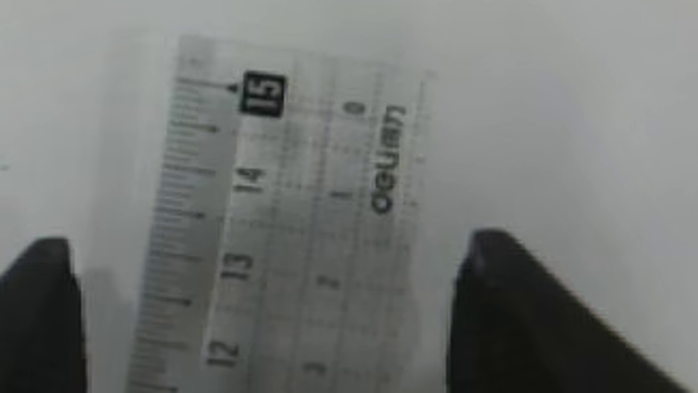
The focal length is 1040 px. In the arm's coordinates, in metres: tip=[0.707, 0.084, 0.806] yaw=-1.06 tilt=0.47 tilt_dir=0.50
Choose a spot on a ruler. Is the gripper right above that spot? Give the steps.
Ruler: at (278, 302)
Going straight down, the gripper lands at: (259, 252)
Error right in the image: about 0.002 m
Error up in the image: about -0.007 m
Image right, in the arm's axes = (cos(yaw), sin(yaw)) = (cos(-1.06), sin(-1.06)) = (0.489, -0.872)
Image up, in the arm's axes = (-sin(yaw), cos(yaw)) = (0.872, 0.489)
Move = error right * image right + error up * image up = 0.002 * (0.489, -0.872) + (-0.007) * (0.872, 0.489) = (-0.005, -0.005) m
New position = tip + move = (0.707, 0.084) + (-0.005, -0.005) = (0.702, 0.079) m
Distance to move = sqrt((-0.005)^2 + (-0.005)^2) = 0.007 m
Lined up (within 0.02 m)? 0.007 < 0.02, so yes
